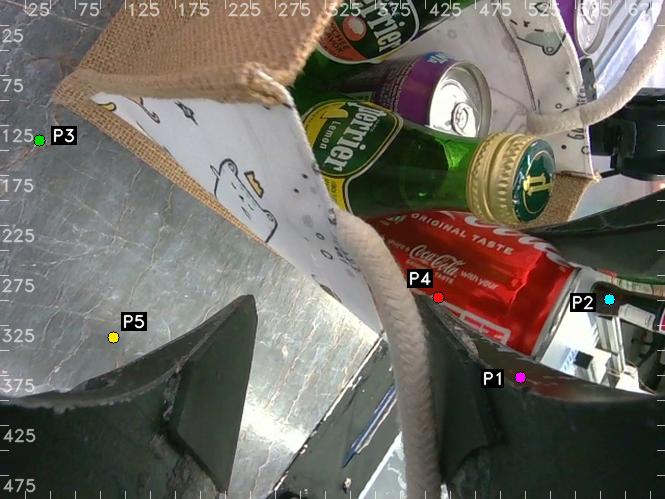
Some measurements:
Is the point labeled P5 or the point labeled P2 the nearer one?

the point labeled P5

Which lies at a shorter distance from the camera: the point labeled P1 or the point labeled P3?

the point labeled P1

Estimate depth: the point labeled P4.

~18.5 centimetres

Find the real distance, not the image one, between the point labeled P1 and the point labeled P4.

~11.1 centimetres

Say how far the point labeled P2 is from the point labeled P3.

~81.9 centimetres

